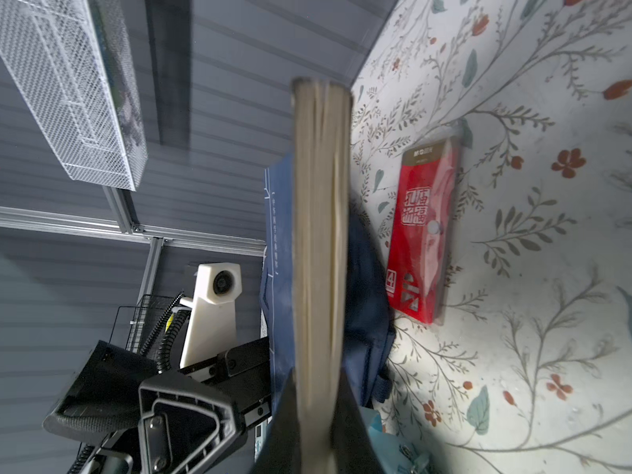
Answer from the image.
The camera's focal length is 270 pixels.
1. Checking: how far is the spot at (501, 261) from the red packet at (424, 238)?
2.7 inches.
2. Checking: how far is the spot at (100, 259) from the spot at (362, 63)?
36.7 inches.
3. Checking: how far is the spot at (191, 321) from the spot at (375, 376)?
7.5 inches.
4. Checking: how far is the spot at (515, 327) from the spot at (601, 127)?
4.8 inches.
5. What's the depth to the spot at (501, 261)?
7.6 inches.
6. How much farther away does the red packet at (424, 238) sit than the spot at (515, 327)?
2.9 inches.
7. Is the spot at (362, 63) more than 40 inches from where the picture was taken?
No.
